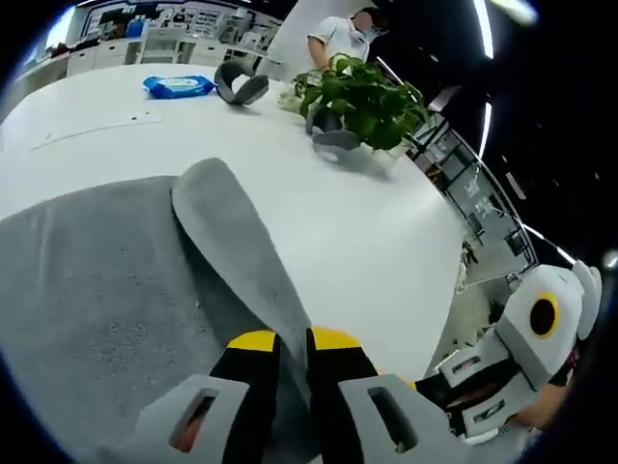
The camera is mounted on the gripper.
The range from the camera to the spot at column 127, row 223 is 6 inches.
The range from the camera to the blue wipes packet at column 179, row 86 is 13 inches.
The range from the camera to the leafy green potted plant at column 362, row 97 is 16 inches.
The range from the camera to the spot at column 329, row 265 is 10 inches.
The range from the camera to the spot at column 317, row 311 is 8 inches.
The range from the camera to the spot at column 450, row 252 is 23 inches.
Measured from the camera, the farther of the smooth white table at column 367, row 232 and the spot at column 340, row 62 is the spot at column 340, row 62.
Taking depth into account, the blue wipes packet at column 179, row 86 and the leafy green potted plant at column 362, row 97 are 18 inches apart.
